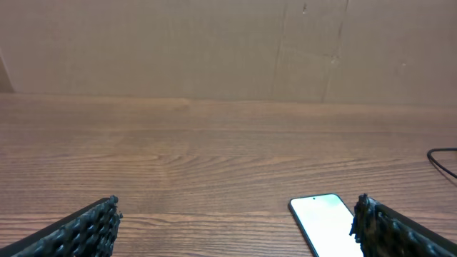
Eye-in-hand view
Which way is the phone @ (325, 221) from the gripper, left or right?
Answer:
right
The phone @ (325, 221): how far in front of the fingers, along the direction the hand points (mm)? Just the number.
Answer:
140
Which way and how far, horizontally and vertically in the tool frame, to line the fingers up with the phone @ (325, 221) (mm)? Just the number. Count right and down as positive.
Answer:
122, 161
